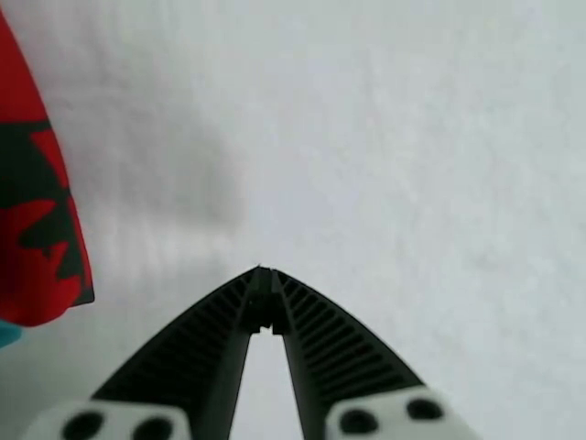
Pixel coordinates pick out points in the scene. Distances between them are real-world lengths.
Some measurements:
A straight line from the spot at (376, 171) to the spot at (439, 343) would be 0.080 m long.
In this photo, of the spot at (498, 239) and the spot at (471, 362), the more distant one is the spot at (471, 362).
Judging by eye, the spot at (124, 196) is 0.130 m from the camera.
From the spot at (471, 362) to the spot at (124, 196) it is 0.149 m.
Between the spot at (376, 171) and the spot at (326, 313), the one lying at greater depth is the spot at (376, 171).
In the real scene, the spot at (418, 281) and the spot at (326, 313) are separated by 0.060 m, point to point.
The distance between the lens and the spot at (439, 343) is 0.166 m.
